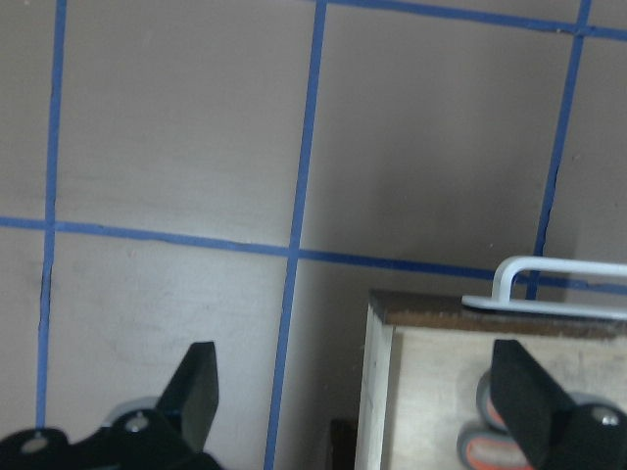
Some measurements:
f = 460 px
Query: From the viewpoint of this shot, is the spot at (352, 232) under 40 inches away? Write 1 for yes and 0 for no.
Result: 1
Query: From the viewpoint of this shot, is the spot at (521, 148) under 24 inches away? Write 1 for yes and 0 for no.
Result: 1
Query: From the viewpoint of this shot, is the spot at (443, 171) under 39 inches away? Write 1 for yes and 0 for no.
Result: 1
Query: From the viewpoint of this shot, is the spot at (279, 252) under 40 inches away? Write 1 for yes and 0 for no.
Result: 1
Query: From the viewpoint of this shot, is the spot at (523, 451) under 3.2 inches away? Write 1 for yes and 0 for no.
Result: 0
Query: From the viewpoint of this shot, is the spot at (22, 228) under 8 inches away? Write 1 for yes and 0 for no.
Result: 0
